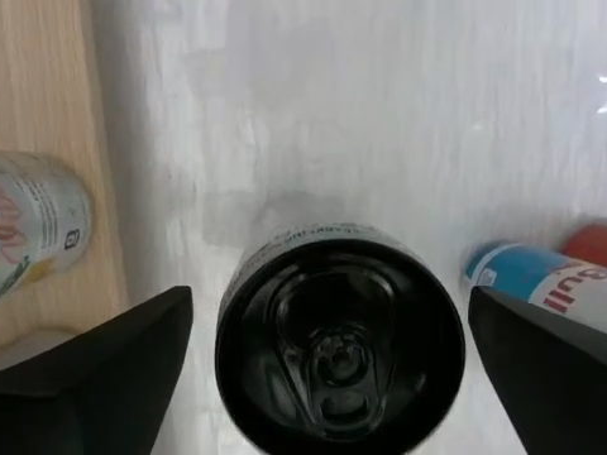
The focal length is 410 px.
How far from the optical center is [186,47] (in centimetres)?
22.4

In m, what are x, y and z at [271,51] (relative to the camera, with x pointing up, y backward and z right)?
(0.098, -0.227, -0.018)

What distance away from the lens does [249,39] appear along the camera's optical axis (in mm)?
226

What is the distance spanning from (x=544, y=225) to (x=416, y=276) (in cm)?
20.5

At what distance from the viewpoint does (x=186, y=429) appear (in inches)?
9.89

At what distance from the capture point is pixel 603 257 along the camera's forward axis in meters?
0.220

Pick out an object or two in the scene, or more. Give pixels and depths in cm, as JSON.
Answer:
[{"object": "black can", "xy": [339, 340], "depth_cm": 8.3}]

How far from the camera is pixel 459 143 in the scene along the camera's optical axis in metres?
0.240

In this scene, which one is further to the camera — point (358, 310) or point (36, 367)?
point (358, 310)

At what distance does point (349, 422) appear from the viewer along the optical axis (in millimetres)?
84

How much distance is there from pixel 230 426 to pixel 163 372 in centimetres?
19.1

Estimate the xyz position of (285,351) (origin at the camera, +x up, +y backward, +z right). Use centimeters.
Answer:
(-2.6, -8.5, -0.4)

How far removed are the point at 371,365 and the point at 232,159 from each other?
0.172 meters

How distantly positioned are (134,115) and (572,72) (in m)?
0.251

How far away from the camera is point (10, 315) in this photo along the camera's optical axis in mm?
190

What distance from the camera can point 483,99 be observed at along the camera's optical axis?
238mm

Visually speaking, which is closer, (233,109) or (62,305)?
(62,305)

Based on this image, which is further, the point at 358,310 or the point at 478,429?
the point at 478,429
